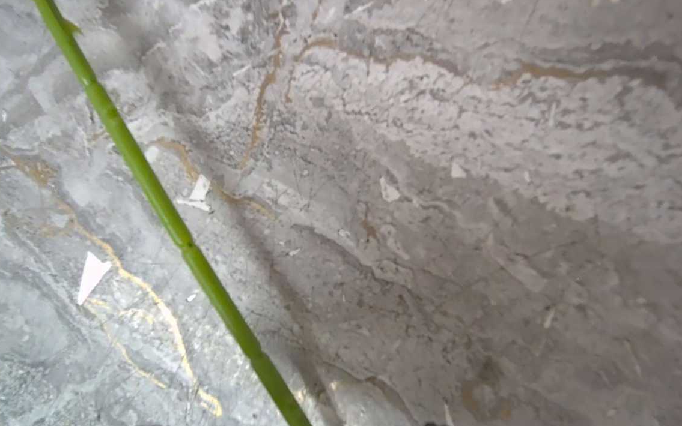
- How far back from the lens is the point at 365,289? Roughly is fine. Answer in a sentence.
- In this image, the depth of the point at 365,289 is roughly 12 cm.
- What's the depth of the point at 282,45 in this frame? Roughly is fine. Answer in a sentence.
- As far as I can tell, the point at 282,45 is 12 cm from the camera.
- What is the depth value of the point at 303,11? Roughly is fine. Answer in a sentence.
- The point at 303,11 sits 12 cm from the camera.
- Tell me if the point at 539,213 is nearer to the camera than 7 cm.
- no
